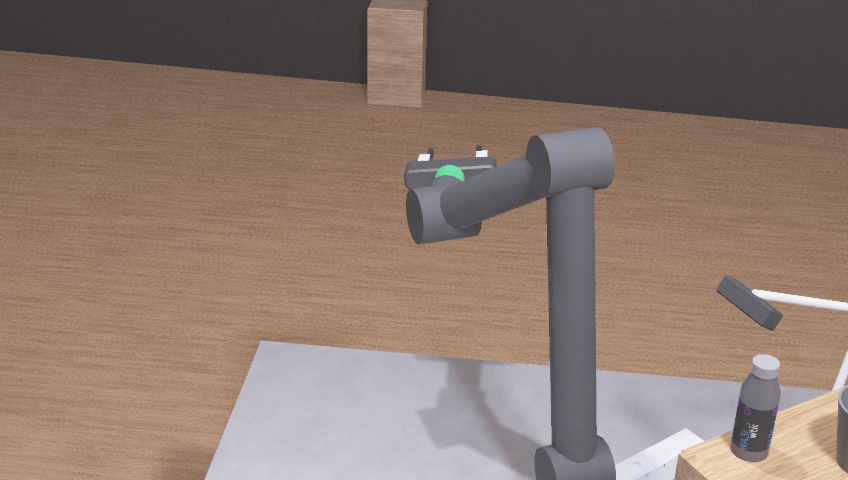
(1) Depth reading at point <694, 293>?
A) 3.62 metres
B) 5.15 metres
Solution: A) 3.62 metres
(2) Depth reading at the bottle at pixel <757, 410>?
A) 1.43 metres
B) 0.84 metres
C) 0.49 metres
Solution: A) 1.43 metres
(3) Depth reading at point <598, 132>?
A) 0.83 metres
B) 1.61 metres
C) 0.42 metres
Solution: B) 1.61 metres
